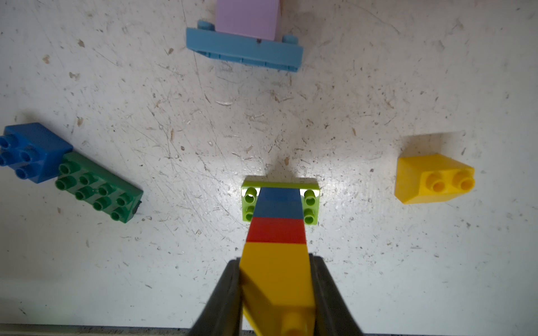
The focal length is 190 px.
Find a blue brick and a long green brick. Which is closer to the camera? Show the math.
Blue brick: pixel (219, 46), depth ≈ 10.4 cm
Long green brick: pixel (113, 196), depth ≈ 16.0 cm
Depths: 10.4 < 16.0
Closer: blue brick
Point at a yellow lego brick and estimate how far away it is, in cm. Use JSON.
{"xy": [432, 177], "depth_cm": 12.1}
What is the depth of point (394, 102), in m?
0.138
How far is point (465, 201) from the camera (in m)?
0.158
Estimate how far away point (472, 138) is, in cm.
14.3
